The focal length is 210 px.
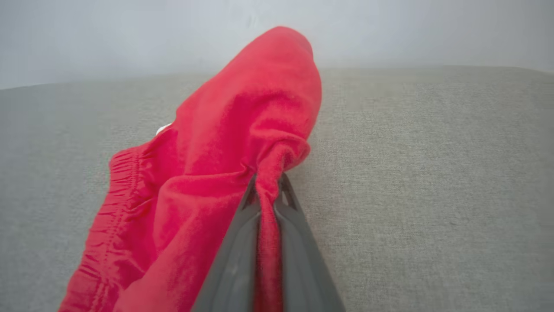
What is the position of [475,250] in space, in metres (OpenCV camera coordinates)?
(0.126, 0.060, 0.129)

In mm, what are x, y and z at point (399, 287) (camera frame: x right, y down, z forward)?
(71, 77, 120)

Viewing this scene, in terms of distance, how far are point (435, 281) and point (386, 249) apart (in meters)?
0.031

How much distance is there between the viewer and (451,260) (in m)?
0.126

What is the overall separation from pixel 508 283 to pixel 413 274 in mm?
60

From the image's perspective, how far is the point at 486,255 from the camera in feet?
0.417

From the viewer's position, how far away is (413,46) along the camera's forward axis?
1.043ft

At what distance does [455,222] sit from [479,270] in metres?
0.030

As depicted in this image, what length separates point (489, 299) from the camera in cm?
11.4

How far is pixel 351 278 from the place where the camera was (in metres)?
0.123

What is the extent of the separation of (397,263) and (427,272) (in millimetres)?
18

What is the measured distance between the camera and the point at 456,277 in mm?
121

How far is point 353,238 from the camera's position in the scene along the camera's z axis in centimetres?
13.5

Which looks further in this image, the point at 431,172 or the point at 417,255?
the point at 431,172

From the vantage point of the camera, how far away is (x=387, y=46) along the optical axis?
0.323 metres

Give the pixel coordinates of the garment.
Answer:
[224,143]
